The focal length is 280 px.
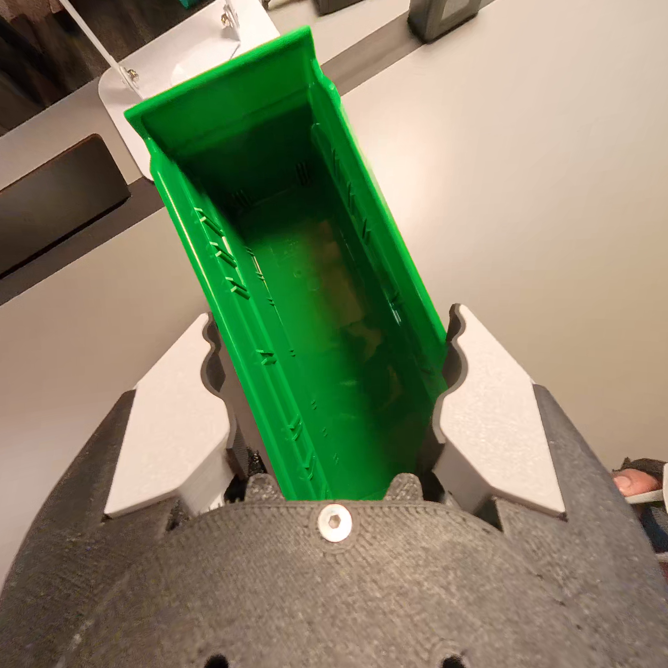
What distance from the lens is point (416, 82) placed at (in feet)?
1.067

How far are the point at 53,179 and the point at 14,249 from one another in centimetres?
9.9

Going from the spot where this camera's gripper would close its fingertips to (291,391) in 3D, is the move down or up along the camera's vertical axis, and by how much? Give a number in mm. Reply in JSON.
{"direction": "down", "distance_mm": 56}

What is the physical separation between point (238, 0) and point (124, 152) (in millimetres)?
231

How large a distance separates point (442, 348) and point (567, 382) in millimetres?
255

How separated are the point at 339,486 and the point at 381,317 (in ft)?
0.438

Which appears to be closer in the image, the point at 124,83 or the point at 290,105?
the point at 290,105

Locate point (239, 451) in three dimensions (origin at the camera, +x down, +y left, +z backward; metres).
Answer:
(0.031, 0.025, -0.074)

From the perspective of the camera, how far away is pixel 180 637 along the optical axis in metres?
0.039

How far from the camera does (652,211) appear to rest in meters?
0.299

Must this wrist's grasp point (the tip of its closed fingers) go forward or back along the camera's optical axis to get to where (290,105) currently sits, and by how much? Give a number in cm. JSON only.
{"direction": "forward", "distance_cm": 2.0}

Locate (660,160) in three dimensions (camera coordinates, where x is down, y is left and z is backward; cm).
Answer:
(-18.7, -35.2, -30.2)

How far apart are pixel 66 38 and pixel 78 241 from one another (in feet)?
6.271

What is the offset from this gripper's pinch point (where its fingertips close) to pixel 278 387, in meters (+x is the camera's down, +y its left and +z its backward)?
(0.049, 0.034, -0.021)

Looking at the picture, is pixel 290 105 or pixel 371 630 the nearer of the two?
pixel 371 630

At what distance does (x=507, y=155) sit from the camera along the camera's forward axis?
313mm

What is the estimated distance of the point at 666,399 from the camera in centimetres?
28.9

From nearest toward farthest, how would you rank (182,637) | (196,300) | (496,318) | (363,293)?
(182,637)
(363,293)
(496,318)
(196,300)

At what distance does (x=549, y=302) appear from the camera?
302mm

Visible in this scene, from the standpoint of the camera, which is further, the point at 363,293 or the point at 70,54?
the point at 70,54

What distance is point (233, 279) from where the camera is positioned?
0.172 metres

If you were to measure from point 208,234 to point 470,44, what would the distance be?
1.284 ft

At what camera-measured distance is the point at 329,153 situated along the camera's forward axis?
18.1cm

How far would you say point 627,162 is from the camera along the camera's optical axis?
304 millimetres

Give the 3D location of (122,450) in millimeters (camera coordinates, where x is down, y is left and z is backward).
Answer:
(28, 50, -67)

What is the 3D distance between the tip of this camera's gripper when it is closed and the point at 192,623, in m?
0.128

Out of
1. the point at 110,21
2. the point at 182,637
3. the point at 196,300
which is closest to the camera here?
the point at 182,637
